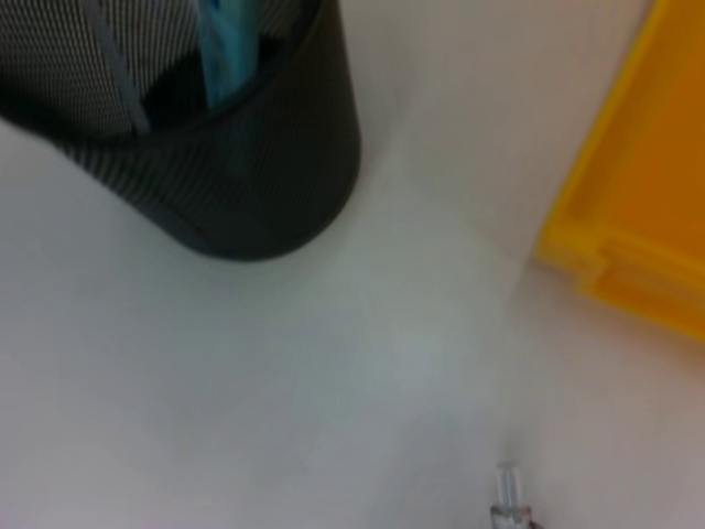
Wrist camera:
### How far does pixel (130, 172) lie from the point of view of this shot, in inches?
5.7 in

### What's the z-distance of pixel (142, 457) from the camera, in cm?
21.7 cm

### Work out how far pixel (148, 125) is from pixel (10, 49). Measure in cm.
7.2 cm

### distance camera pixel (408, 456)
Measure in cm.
21.0 cm

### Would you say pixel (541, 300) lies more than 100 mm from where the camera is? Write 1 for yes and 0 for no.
1

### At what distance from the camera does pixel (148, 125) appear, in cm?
23.3 cm

